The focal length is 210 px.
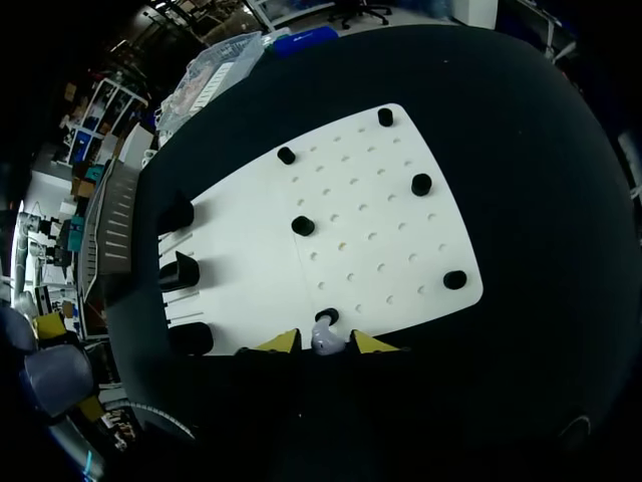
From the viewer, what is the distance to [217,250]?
169 millimetres

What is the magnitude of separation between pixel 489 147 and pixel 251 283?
217 millimetres

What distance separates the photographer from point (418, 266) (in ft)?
0.389

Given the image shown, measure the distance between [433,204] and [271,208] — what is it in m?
0.115

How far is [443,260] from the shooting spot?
0.114 m

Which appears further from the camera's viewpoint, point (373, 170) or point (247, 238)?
point (247, 238)

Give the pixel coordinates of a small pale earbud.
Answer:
(328, 340)

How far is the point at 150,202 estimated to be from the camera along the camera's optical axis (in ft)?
0.816

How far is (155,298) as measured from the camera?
0.701 feet

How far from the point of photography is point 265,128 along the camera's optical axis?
18.0 centimetres

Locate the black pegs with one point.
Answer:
(331, 314)

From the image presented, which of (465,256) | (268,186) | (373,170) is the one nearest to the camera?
(465,256)

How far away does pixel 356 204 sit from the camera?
0.441 feet

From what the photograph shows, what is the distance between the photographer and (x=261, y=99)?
0.191 metres

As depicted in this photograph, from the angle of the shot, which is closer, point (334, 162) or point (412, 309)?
point (412, 309)

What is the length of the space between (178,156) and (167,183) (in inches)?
1.73

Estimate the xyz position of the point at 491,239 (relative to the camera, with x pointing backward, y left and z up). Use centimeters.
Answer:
(-11.1, -11.1, 0.9)

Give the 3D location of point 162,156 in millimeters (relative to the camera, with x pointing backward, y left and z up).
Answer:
(-262, 288, 170)

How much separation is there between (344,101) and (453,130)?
9.9 cm
